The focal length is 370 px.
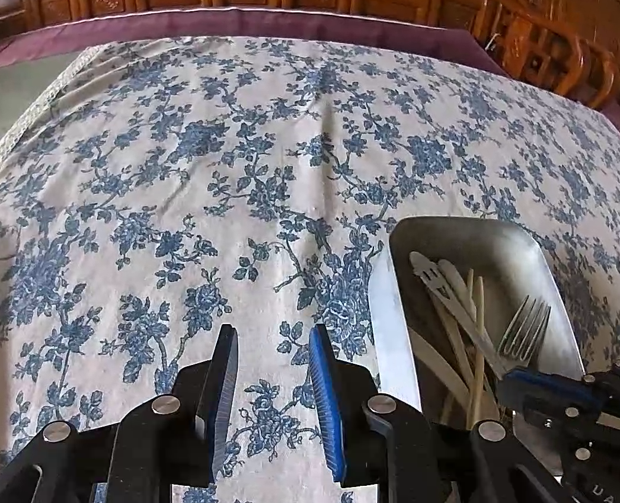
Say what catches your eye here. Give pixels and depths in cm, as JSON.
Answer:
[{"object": "blue flowered cloth", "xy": [169, 210], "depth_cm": 26.6}, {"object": "fork", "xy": [523, 322], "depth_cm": 21.5}, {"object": "metal tray", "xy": [536, 256], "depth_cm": 22.0}]

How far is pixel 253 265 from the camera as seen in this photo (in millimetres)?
248

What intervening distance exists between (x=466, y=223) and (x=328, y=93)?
252 mm

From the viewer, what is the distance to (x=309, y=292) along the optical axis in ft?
0.784

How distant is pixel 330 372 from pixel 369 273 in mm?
166

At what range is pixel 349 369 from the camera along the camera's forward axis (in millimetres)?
97

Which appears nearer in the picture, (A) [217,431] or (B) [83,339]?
(A) [217,431]

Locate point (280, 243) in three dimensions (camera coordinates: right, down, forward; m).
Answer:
(-0.021, -0.005, 0.261)

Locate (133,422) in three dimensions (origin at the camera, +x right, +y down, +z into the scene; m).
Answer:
(-0.039, 0.039, 0.068)

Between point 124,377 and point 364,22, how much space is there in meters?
1.073

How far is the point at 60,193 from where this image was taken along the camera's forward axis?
26.4 centimetres

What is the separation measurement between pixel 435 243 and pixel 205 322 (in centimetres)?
15.9

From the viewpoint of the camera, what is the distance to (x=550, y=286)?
205mm

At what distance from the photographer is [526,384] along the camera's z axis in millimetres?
154

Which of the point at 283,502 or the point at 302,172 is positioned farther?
the point at 302,172

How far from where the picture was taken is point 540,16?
0.662 meters

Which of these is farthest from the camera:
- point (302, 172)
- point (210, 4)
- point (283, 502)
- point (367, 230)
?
point (210, 4)

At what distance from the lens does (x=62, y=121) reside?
323 millimetres
